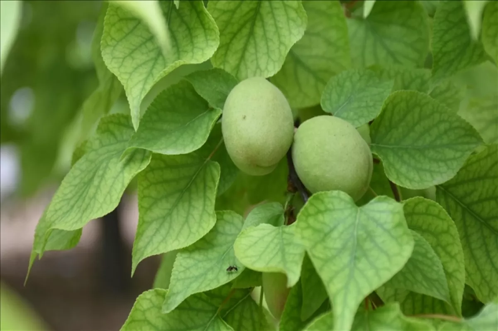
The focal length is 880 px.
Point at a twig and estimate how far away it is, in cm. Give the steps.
Position in the image: (439, 317)
Edge pixels: (411, 315), (461, 319)
Span in the image = √((461 − 411)² + (319 − 315)²) = 50 px
Physical span ≈ 1.9 cm
Distance = focal length × physical span / span in the image = 880 × 1.9 / 50 = 33.4 cm
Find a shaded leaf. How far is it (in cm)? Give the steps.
Position in the image: (176, 201)
Edge pixels: (132, 271), (212, 138)
Span in the image = √((212 − 132)² + (271 − 138)²) = 155 px
Physical span ≈ 6.9 cm
Distance = focal length × physical span / span in the image = 880 × 6.9 / 155 = 39.2 cm
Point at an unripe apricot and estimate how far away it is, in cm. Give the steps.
Position in the image: (256, 126)
Edge pixels: (255, 77), (258, 175)
Span in the image = √((258 − 255)² + (175 − 77)²) = 98 px
Physical span ≈ 4.2 cm
Distance = focal length × physical span / span in the image = 880 × 4.2 / 98 = 37.7 cm
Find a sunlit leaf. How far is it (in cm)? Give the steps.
Position in the image: (420, 139)
Edge pixels: (374, 121), (465, 158)
Span in the image = √((465 − 374)² + (158 − 121)²) = 98 px
Physical span ≈ 4.3 cm
Distance = focal length × physical span / span in the image = 880 × 4.3 / 98 = 38.6 cm
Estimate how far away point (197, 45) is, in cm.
37.5
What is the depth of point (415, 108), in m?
0.389
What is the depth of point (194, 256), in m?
0.378
